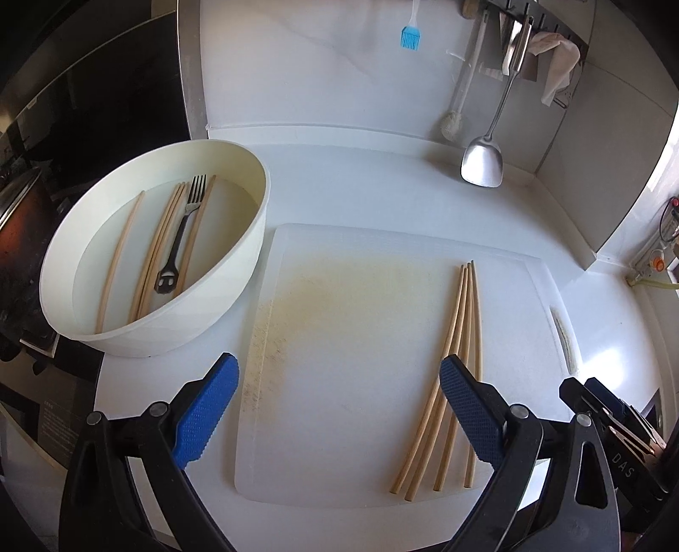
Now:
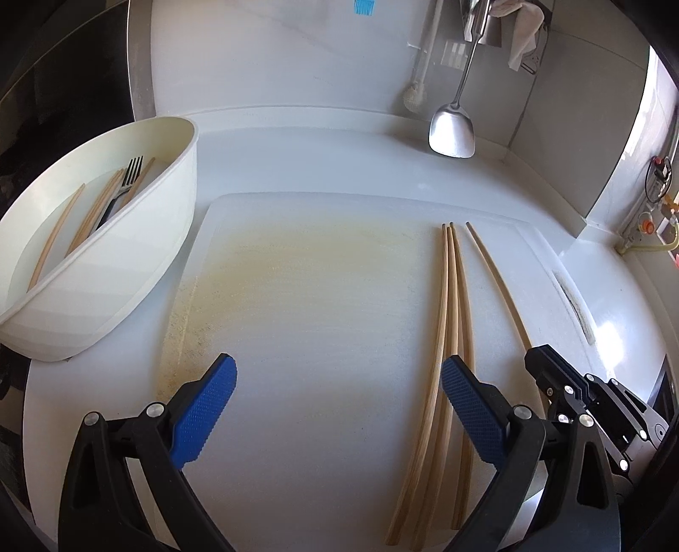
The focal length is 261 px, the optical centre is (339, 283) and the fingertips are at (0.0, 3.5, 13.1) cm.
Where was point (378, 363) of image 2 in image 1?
[399, 374]
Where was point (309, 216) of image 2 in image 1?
[357, 252]
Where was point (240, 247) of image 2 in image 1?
[305, 276]
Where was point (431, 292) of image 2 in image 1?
[444, 324]
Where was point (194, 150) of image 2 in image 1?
[268, 195]
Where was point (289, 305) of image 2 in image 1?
[342, 328]
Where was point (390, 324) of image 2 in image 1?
[411, 348]
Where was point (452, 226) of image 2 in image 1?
[469, 265]
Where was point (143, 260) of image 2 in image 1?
[231, 288]
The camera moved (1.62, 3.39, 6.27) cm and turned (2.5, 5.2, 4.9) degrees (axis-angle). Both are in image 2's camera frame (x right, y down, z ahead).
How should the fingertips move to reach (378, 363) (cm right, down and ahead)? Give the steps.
Match in image 1: (399, 374)
Lens distortion: too large to triangulate
Depth by eye ≈ 13.5 cm
Right of the camera ≈ 2.1 cm
Down from the camera ≈ 4.3 cm
Offset = (right, down, depth) - fingertips = (2.1, 4.3, 13.5) - (0.0, 3.5, 13.1) = (2.1, 0.8, 0.4) cm
If I closed now, would that point be between the fingertips? maybe
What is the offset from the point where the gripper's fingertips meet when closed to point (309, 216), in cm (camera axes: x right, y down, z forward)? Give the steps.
Match in image 1: (357, 252)
Lens distortion: small
Without the rotation = (357, 252) rotated by (-2.5, -5.2, -4.9) degrees = (331, 263)
Parallax in y = 263 - 216 = 47 px
Pixels from centre = 263 - 283 = -20 px
Depth = (focal length * move down - pixels from centre * move ahead) / parallax = (261 * 3.39 - (-20) * 6.27) / 47 = (884.79 - (-125.4)) / 47 = 1010.19 / 47 = 21.5 cm
Right of the camera ≈ -2.6 cm
Down from the camera ≈ -5.7 cm
Offset = (right, down, depth) - fingertips = (-2.6, -5.7, 21.5) - (0.0, 3.5, 13.1) = (-2.6, -9.2, 8.4) cm
If I closed now, would that point be between the fingertips? no
